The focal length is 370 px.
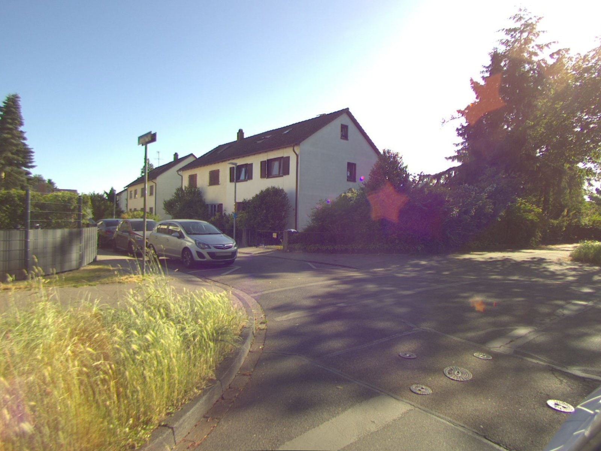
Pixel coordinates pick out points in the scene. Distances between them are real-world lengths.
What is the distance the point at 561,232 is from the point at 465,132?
439 inches

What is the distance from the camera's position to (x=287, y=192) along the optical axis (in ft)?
79.8

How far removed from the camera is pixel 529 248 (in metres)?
21.3

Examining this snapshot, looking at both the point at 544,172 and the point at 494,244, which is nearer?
the point at 494,244

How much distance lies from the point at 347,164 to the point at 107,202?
51.3 meters

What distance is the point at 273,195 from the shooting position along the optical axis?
2251 centimetres

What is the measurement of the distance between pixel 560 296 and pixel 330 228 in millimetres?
10608

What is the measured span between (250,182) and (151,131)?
1947 centimetres

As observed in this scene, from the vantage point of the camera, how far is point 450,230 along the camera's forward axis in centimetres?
1756

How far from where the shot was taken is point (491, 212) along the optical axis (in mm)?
20967

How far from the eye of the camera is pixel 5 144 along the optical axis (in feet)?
135

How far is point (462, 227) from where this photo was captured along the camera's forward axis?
18730mm

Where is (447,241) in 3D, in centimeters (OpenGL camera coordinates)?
(699, -70, -1798)

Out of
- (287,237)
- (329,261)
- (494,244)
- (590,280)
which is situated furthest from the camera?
(494,244)

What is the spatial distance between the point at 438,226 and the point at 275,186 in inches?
403

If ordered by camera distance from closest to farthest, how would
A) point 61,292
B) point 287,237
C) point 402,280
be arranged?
point 61,292 → point 402,280 → point 287,237

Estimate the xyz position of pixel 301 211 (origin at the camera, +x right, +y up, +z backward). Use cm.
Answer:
(6, 87, -2369)

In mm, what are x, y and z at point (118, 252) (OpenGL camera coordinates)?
(-7559, -1078, -15326)

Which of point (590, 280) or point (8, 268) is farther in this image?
point (590, 280)

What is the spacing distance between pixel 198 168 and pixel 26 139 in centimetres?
2566

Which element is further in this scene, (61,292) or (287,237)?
(287,237)

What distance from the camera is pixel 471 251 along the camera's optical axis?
17778 mm

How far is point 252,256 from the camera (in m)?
15.7
